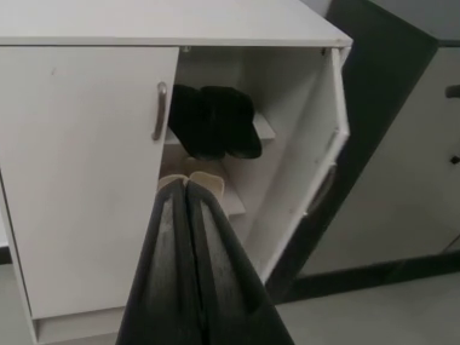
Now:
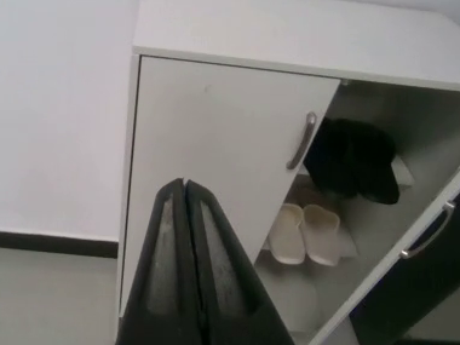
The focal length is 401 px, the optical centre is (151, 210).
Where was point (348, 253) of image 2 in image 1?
[237, 210]
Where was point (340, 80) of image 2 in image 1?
[179, 47]
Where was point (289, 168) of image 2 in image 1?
[155, 139]
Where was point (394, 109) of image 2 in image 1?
[249, 72]
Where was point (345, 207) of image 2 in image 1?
[227, 169]
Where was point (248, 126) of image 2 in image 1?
[104, 104]
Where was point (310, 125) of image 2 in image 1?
[162, 94]
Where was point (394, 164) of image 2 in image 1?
[255, 121]
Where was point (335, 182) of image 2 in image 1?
[204, 146]
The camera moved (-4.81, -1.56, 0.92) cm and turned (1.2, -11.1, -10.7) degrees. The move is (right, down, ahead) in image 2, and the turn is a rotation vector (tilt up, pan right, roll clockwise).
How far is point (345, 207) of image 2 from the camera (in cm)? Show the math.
In image 1: (227, 169)
Lens distortion: small
With the camera's turn undone = (227, 169) rotated by (-1.2, 11.1, 10.7) degrees = (317, 198)
Shift in x = 317 - 345 = -28 px
Pixels from centre = 317 - 151 = 166 px
Depth = (focal length * move right - pixels from centre * move ahead) / shift = (401 * (-4.81) - 166 * 0.92) / (-28) = (-1928.81 - 152.72) / (-28) = -2081.53 / (-28) = 74.3 cm
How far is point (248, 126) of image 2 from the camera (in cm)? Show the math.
In image 1: (104, 104)
Lens distortion: small
With the camera's turn undone = (104, 104) rotated by (-1.2, 11.1, 10.7) degrees = (201, 113)
Shift in x = 201 - 248 = -47 px
Pixels from centre = 201 - 151 = 50 px
Depth = (focal length * move right - pixels from centre * move ahead) / shift = (401 * (-4.81) - 50 * 0.92) / (-47) = (-1928.81 - 46) / (-47) = -1974.81 / (-47) = 42.0 cm
